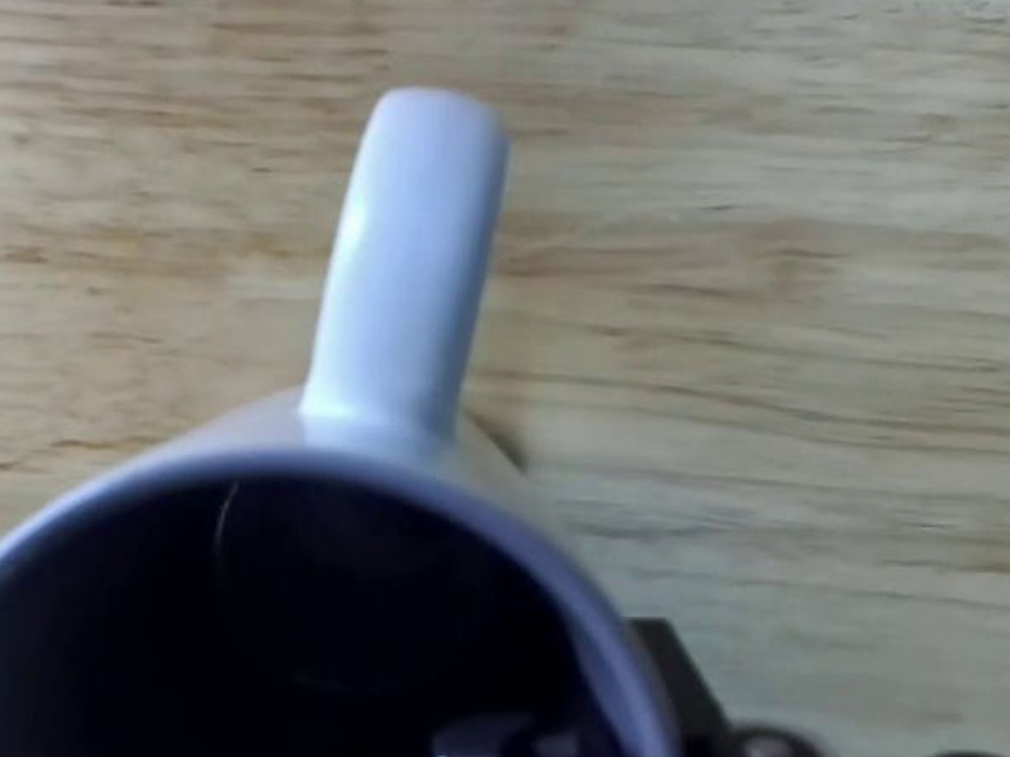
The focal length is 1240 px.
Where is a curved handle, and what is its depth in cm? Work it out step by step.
Position in the image: (404, 269)
Opposite edges: (332, 251), (484, 283)
Size in pixels = sqrt((484 - 332)^2 + (283 - 251)^2) = 155 px
Physical size: about 1.8 cm
Depth = focal length * physical size / size in pixels = 1240 * 1.8 / 155 = 14.4 cm
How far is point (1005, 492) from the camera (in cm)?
24.6
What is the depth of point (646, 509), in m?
0.251
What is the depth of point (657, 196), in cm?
23.1
